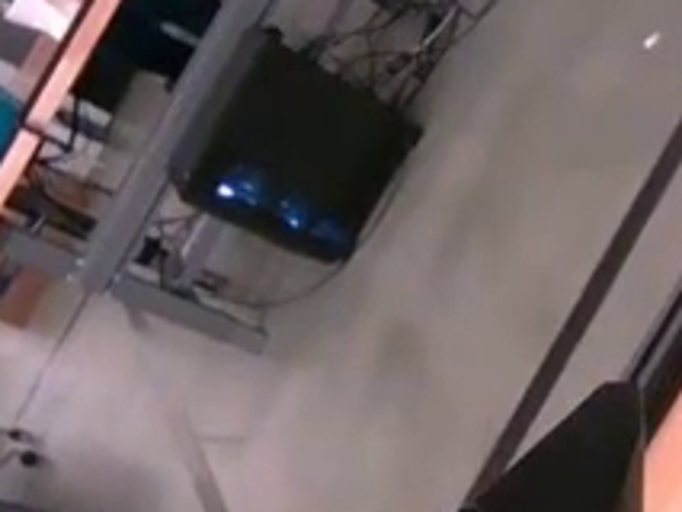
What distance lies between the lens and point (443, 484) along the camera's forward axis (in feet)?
7.110

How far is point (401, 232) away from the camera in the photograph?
284.6 cm

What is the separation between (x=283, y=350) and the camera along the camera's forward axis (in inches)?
124.96

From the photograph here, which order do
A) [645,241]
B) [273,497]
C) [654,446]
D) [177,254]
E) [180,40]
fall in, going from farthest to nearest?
1. [177,254]
2. [180,40]
3. [273,497]
4. [645,241]
5. [654,446]

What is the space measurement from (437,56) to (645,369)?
2.740m

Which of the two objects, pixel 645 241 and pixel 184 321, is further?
pixel 184 321

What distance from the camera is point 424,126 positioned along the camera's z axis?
3007 mm

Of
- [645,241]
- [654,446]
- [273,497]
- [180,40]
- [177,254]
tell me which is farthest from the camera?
[177,254]

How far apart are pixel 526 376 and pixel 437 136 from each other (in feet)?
3.342

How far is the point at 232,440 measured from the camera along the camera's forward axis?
3.212 meters

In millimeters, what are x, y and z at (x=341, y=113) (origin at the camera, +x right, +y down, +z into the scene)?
(12, -394, 2966)

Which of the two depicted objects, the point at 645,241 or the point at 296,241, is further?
the point at 296,241

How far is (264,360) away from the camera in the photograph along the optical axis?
325.3 centimetres

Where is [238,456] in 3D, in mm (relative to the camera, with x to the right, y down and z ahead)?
(-272, 570, 3113)

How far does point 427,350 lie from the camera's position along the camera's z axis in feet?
8.079

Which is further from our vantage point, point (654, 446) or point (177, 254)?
point (177, 254)

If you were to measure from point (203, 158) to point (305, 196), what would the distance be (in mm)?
286

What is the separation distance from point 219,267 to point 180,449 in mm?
647

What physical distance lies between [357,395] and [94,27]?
1174 mm

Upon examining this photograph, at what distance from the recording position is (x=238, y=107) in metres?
2.902

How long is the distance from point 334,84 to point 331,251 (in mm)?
465

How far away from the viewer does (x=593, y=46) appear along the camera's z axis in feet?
7.827

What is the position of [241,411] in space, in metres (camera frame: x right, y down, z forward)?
(-0.272, 0.459, 3.226)
